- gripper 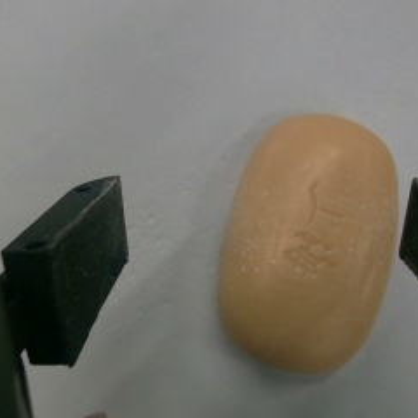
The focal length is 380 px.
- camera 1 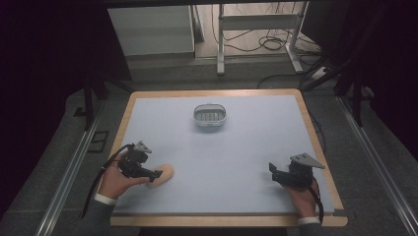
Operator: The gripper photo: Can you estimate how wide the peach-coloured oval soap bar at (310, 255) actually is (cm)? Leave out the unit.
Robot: 5.7
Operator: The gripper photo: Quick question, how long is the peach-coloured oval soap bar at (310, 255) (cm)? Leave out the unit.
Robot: 9.0
